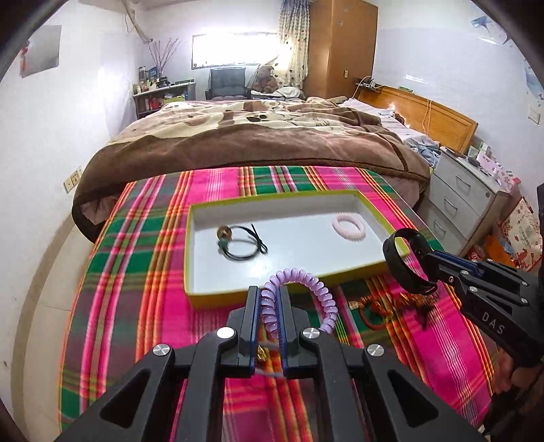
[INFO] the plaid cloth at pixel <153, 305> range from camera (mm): 199
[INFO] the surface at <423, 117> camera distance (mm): 1085
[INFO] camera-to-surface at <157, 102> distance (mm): 1894
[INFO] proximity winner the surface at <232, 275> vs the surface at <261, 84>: surface at <232, 275>
